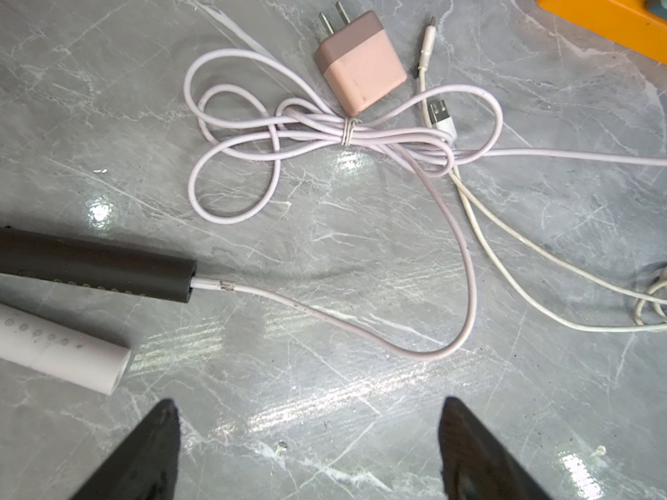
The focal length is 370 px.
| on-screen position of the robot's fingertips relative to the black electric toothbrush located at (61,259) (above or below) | below |
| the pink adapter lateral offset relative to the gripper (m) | 0.03 to the right |
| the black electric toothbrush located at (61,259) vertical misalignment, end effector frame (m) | 0.03 down |
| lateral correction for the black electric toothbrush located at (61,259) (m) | 0.14 to the left |
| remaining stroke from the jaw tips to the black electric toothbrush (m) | 0.11 |
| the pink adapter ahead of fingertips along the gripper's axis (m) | 0.18 |
